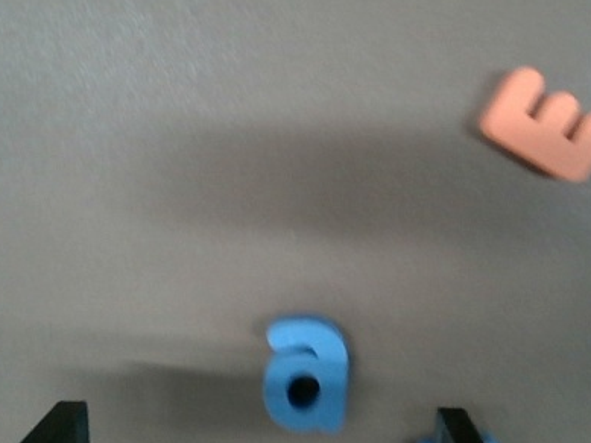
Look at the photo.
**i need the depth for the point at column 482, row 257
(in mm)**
It's about 172 millimetres away.

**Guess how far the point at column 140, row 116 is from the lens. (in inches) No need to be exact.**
7 inches or so.

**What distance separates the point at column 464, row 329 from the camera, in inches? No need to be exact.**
7 inches, roughly.

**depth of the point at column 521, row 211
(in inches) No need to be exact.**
About 7 inches from the camera.

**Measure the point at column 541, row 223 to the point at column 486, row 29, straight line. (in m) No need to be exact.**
Close to 0.06 metres.

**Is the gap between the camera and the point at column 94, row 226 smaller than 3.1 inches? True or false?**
false

